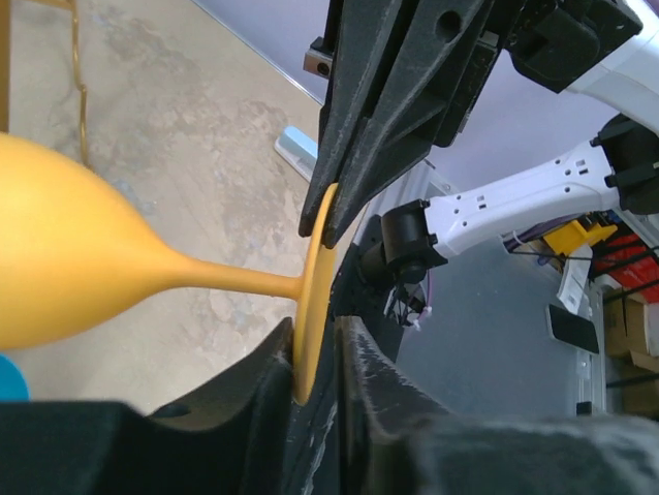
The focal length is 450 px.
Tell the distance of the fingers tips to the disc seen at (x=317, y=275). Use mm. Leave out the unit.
19
